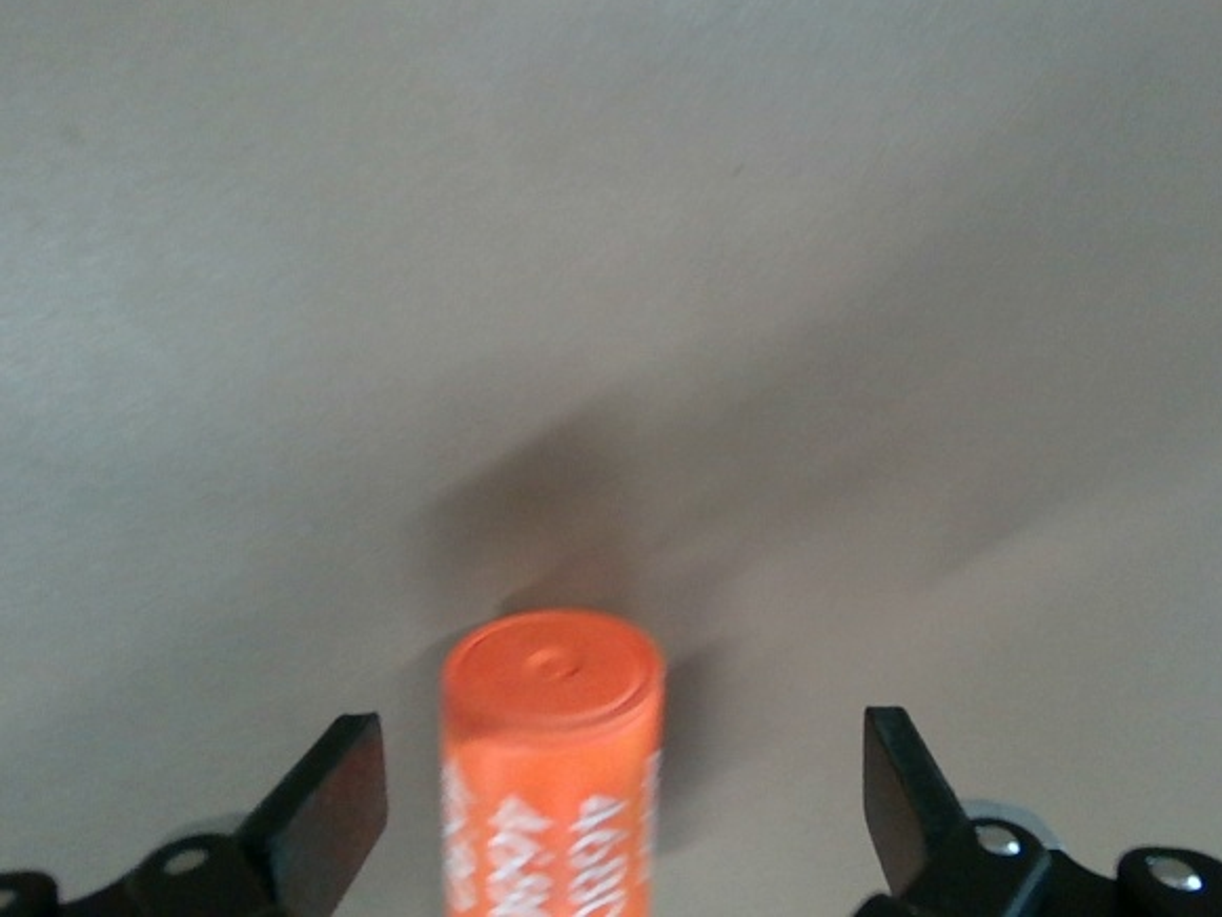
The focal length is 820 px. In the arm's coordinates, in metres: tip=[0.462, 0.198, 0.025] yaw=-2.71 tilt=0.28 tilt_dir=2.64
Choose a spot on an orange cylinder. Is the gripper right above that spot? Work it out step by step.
Orange cylinder: at (552, 760)
Where the gripper would land: (628, 729)
Offset right in the image: about -0.015 m
Offset up in the image: about -0.001 m
Image right, in the arm's axes = (cos(yaw), sin(yaw)) = (cos(-2.71), sin(-2.71)) = (-0.908, -0.418)
Image up, in the arm's axes = (-sin(yaw), cos(yaw)) = (0.418, -0.908)
Move = offset right * image right + offset up * image up = -0.015 * (-0.908, -0.418) + (-0.001) * (0.418, -0.908) = (0.013, 0.007) m
Target = tip + move = (0.462, 0.198) + (0.013, 0.007) = (0.475, 0.205) m
Length of the move = sqrt(0.013^2 + 0.007^2) = 0.015 m
Lined up (within 0.02 m)? 0.015 < 0.02, so yes
